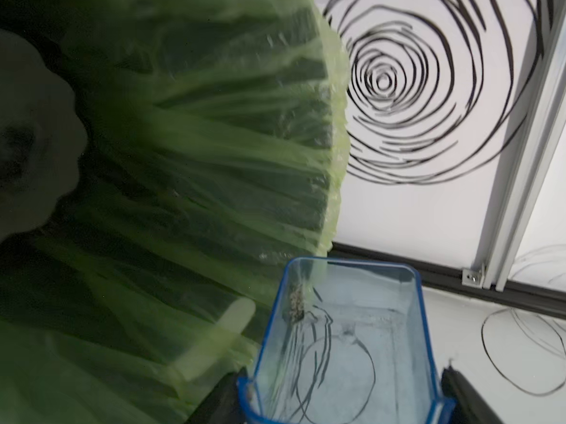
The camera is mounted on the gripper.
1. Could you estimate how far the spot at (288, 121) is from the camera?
21.6 centimetres
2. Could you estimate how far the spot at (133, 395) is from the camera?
13.9 centimetres
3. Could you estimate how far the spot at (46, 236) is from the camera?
26.1 centimetres
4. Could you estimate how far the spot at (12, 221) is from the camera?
26.4 centimetres
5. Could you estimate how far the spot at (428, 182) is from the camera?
42.6 centimetres
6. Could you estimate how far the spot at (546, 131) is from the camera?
28.5 centimetres
